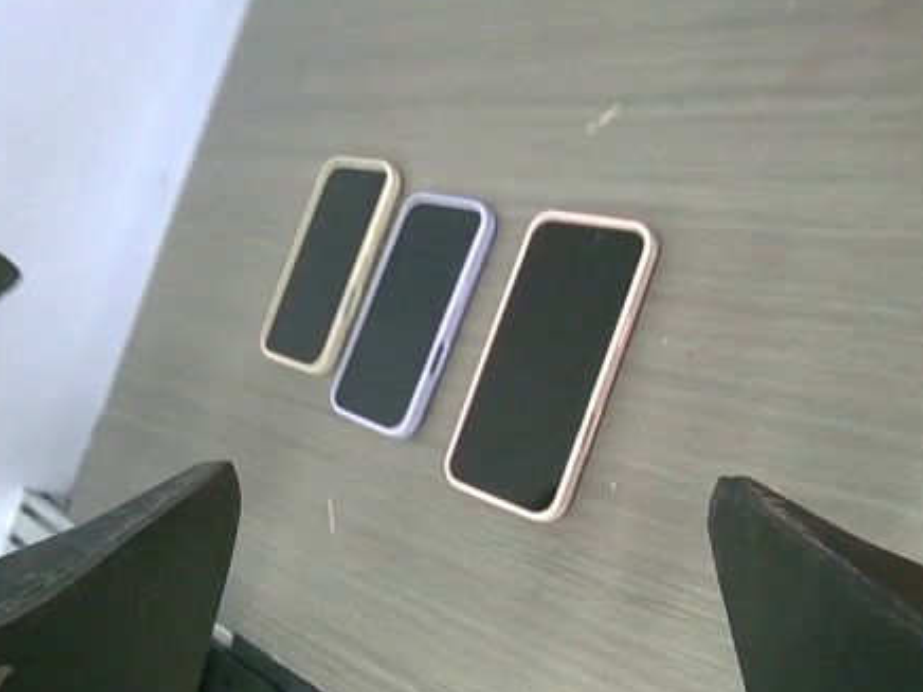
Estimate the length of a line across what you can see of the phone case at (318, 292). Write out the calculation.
Actual size ≈ 15.4 cm
Edge pixels: (291, 368), (367, 159)
Size in pixels = √((367 − 291)² + (368 − 159)²) = 222 px
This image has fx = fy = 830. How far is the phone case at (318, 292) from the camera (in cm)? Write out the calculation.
Distance = focal length × actual size / size in pixels = 830 × 15.4 / 222 = 57.6 cm
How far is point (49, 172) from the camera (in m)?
0.711
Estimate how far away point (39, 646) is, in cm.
8.5
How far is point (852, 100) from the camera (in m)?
0.392
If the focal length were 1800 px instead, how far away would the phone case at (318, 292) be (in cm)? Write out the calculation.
Distance = focal length × actual size / size in pixels = 1800 × 15.4 / 222 = 124.9 cm
